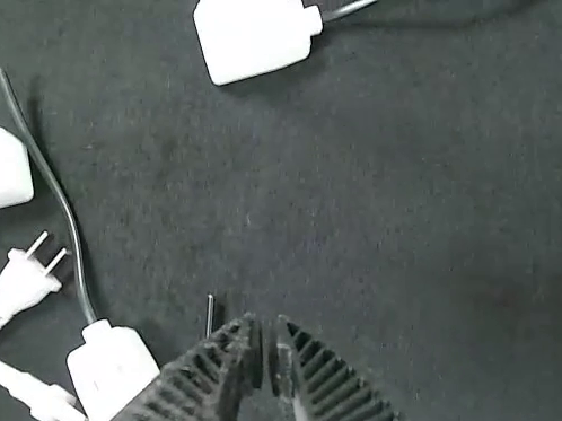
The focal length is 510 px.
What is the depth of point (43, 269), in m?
0.229
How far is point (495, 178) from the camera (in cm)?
23.4
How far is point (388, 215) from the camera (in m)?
0.234
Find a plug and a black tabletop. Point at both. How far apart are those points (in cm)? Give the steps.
Plug: at (17, 282), depth: about 22.7 cm
Black tabletop: at (485, 226), depth: about 23.1 cm
Difference in the image plane: about 20.9 cm
Depth difference = 23.1 - 22.7 = 0.4 cm
Straight-line distance = sqrt(difference in the image plane^2 + depth difference^2) = sqrt(20.9^2 + 0.4^2) = 20.9 cm
